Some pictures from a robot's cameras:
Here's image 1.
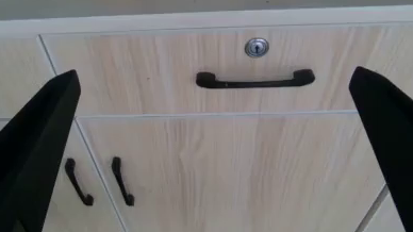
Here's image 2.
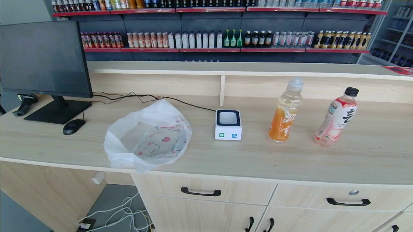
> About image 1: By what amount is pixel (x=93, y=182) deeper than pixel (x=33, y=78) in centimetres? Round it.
18
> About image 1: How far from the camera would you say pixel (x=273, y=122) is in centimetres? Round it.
42
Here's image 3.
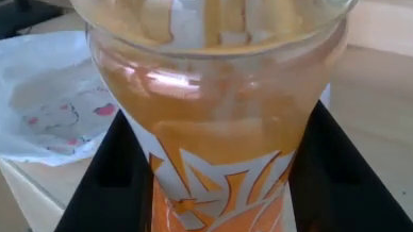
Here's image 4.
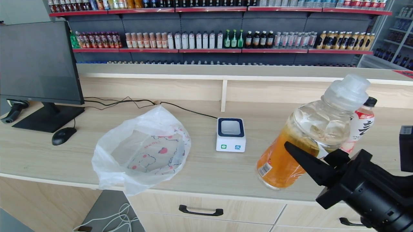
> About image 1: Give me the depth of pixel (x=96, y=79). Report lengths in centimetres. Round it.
36
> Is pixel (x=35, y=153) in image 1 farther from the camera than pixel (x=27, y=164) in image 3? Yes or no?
No.
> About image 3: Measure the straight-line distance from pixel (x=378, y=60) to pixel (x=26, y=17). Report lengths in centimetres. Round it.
80
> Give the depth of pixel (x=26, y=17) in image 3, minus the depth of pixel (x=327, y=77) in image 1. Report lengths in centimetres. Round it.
47
